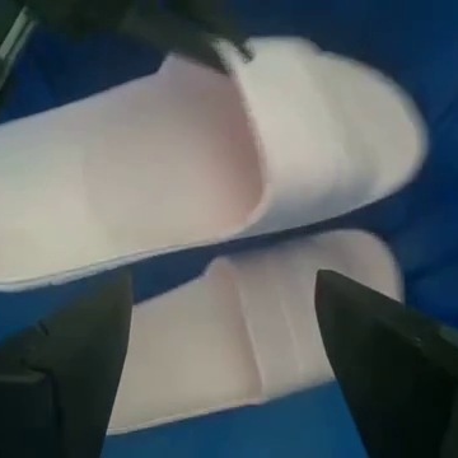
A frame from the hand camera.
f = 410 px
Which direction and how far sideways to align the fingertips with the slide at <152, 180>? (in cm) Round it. Left 3 cm
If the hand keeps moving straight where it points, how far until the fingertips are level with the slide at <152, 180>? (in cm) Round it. 10 cm
